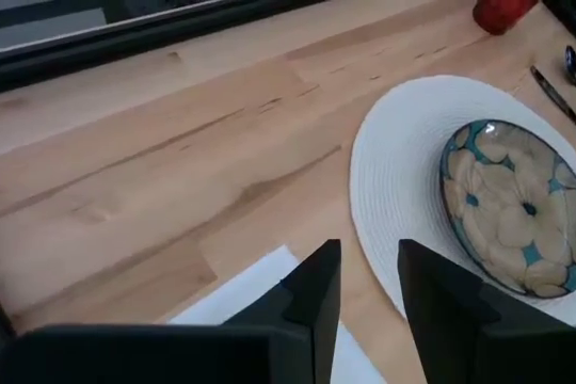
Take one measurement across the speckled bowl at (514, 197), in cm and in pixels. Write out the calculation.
Actual span ≈ 21.4 cm
Opposite edges: (472, 123), (563, 294)
Span in pixels = √((563 - 472)² + (294 - 123)²) = 194 px
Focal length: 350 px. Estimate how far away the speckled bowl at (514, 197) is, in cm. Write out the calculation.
Depth = focal length · actual span / span in pixels = 350 · 21.4 / 194 = 38.6 cm
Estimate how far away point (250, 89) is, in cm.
36.2
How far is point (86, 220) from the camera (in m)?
0.269
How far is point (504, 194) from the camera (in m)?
0.411
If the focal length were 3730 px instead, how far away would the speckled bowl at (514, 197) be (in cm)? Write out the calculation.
Depth = focal length · actual span / span in pixels = 3730 · 21.4 / 194 = 411.5 cm
